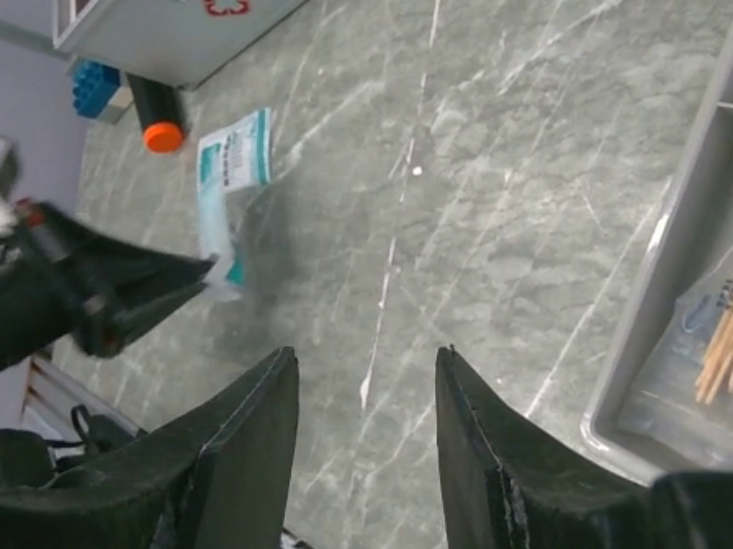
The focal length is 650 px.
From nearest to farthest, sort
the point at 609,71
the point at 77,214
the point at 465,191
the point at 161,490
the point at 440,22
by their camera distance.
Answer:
the point at 161,490
the point at 609,71
the point at 465,191
the point at 440,22
the point at 77,214

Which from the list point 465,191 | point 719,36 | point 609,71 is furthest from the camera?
point 465,191

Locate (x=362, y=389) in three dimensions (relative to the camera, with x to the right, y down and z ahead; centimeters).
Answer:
(-0.3, 7.3, 40.8)

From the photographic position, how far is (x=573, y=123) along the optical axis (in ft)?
1.057

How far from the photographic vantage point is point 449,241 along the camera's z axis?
0.370m

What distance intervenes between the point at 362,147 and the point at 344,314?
0.364 feet

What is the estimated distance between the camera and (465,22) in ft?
1.237

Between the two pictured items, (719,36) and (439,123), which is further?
(439,123)

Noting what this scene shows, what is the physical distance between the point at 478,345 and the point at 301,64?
10.22 inches

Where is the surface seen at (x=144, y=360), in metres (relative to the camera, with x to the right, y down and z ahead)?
(-0.208, 0.081, 0.608)

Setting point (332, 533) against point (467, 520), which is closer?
point (467, 520)

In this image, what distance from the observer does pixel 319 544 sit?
0.422 meters

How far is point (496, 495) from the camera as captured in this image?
0.225ft

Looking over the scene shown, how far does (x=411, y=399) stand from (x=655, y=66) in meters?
0.220

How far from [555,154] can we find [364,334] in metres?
0.163

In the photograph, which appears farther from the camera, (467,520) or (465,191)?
(465,191)

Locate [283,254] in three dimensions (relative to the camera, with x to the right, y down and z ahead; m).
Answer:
(-0.060, -0.015, 0.475)

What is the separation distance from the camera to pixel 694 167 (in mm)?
246

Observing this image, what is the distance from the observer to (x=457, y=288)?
36.3 centimetres

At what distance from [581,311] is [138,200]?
480 mm

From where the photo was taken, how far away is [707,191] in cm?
25.2

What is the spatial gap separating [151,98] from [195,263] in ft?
0.715

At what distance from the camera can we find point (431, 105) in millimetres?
390
